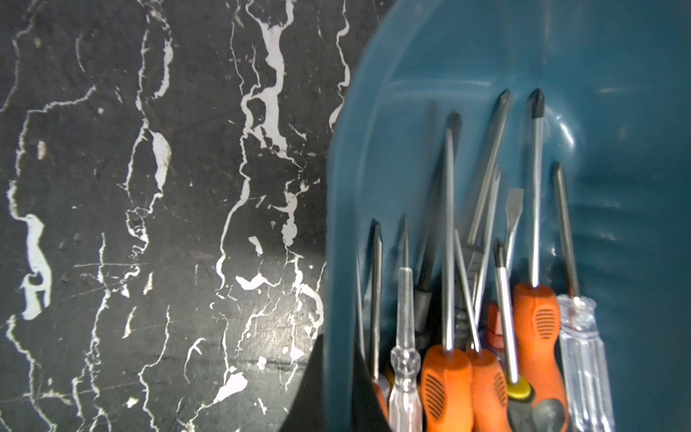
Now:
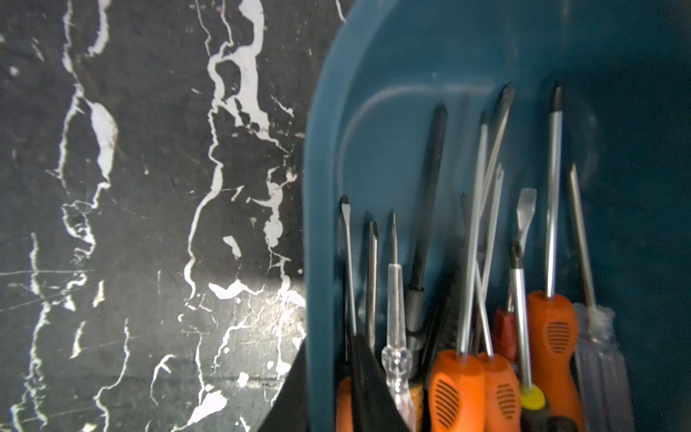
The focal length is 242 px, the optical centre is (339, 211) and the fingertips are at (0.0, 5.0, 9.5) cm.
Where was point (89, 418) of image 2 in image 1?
[133, 392]
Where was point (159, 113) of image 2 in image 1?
[203, 139]
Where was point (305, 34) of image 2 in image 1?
[315, 77]
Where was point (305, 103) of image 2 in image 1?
[315, 129]
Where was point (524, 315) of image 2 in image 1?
[509, 308]
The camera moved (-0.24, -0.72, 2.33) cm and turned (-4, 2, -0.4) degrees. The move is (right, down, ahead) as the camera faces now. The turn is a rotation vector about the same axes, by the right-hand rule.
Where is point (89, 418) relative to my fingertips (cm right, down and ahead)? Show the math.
In image 1: (133, 392)
Lens distortion: small
Without the rotation = (133, 392) rotated by (4, -2, 0.4) degrees = (127, 370)
Disparity in y = 370 - 418 = -48 px
Pixels from centre = 370 - 211 = 159 px
Depth = (focal length * move down - pixels from centre * move ahead) / disparity = (242 * (-0.72) - 159 * 2.33) / (-48) = (-174.24 - 370.47) / (-48) = -544.71 / (-48) = 11.3 cm
Right of the camera ≈ -11.7 cm
Down from the camera ≈ 9.1 cm
Offset = (right, down, depth) - fingertips = (-11.7, 9.1, 11.3) - (0.0, 5.0, 9.5) = (-11.7, 4.1, 1.8) cm
Between the fingers? no
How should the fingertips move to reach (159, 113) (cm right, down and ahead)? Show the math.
In image 1: (203, 139)
Lens distortion: small
Without the rotation = (203, 139) rotated by (4, -2, 0.4) degrees = (189, 117)
Disparity in x = 189 - 159 = 30 px
Pixels from centre = 189 - 339 = -150 px
Depth = (focal length * move right - pixels from centre * move ahead) / disparity = (242 * (-0.24) - (-150) * 2.33) / 30 = (-58.08 - (-349.5)) / 30 = 291.42 / 30 = 9.7 cm
Right of the camera ≈ -7.3 cm
Down from the camera ≈ -3.7 cm
Offset = (right, down, depth) - fingertips = (-7.3, -3.7, 9.7) - (0.0, 5.0, 9.5) = (-7.3, -8.7, 0.2) cm
Between the fingers? no
